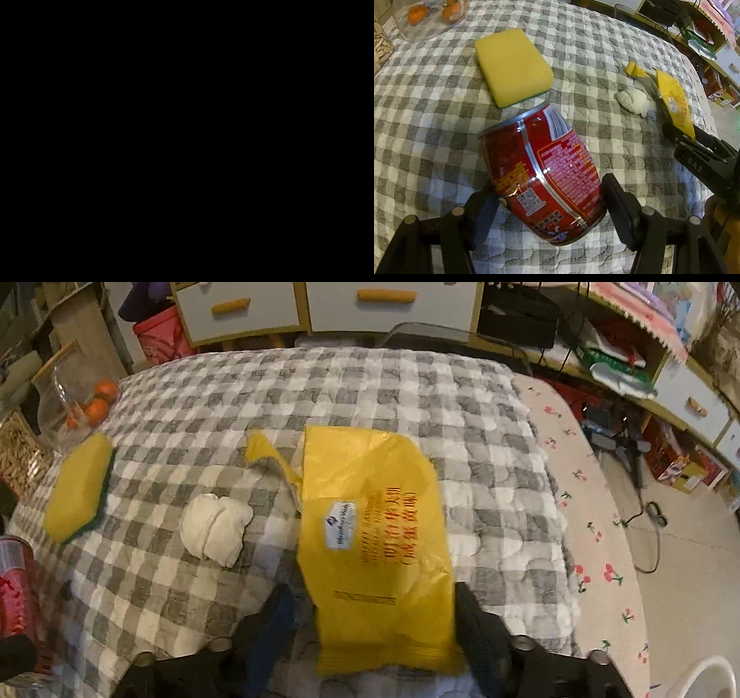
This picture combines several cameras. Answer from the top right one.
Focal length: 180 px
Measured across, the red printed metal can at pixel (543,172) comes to 2 in.
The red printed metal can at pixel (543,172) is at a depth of 3 in.
